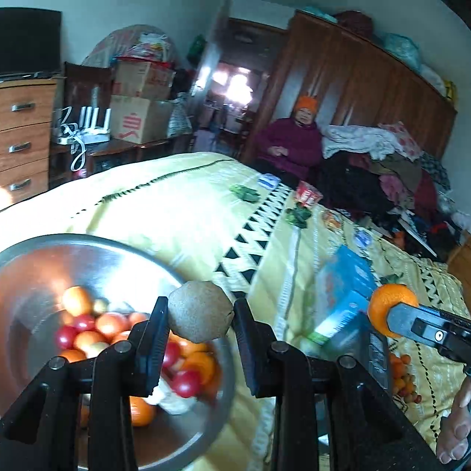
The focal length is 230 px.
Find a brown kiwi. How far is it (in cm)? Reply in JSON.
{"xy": [200, 309], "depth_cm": 10.5}
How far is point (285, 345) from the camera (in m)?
0.075
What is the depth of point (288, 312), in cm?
39.8
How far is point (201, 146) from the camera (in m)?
3.872
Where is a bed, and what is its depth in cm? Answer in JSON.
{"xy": [191, 222], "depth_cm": 53.7}
